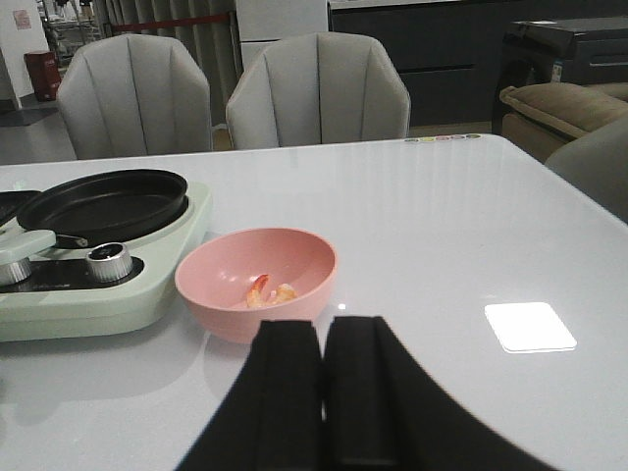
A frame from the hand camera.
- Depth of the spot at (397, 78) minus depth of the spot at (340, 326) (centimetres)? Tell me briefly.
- 110.6 cm more distance.
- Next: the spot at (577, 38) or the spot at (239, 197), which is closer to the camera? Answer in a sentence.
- The spot at (239, 197) is closest.
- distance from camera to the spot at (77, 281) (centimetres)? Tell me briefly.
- Estimated at 38.7 cm.
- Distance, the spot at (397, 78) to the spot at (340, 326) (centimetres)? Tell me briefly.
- roughly 119.0 cm
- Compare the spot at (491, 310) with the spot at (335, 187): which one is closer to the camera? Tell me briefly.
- The spot at (491, 310).
